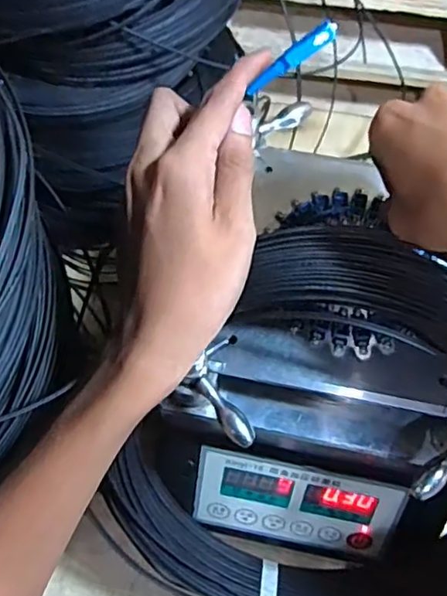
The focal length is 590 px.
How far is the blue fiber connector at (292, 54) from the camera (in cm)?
29.0
